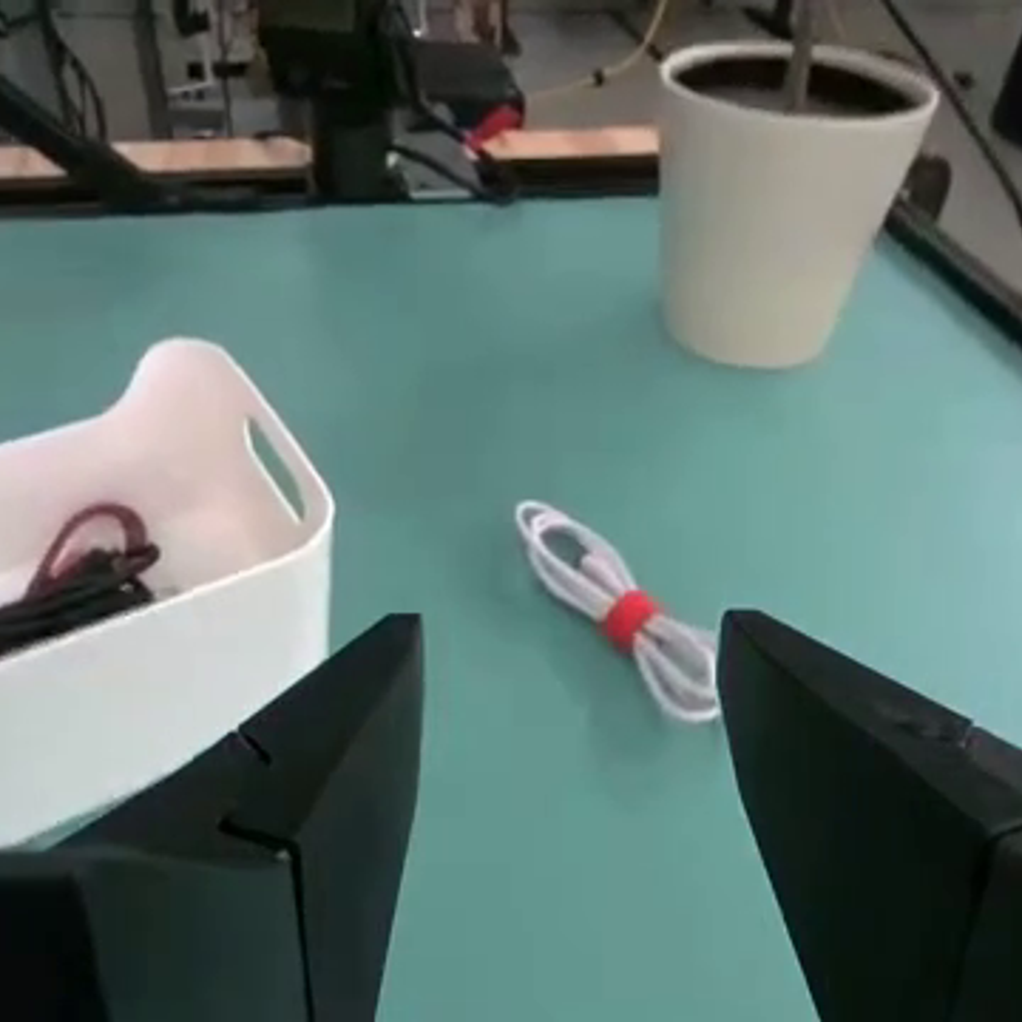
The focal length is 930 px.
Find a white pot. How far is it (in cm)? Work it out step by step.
Position in the image: (779, 180)
Edge pixels: (662, 205), (889, 205)
Apparent size = 889 − 662 = 227 px
Physical size ≈ 11.0 cm
Depth = focal length × physical size ÷ apparent size = 930 × 11.0 ÷ 227 = 45.1 cm
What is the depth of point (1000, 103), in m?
3.17
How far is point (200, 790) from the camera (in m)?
0.07
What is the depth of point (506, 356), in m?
0.50
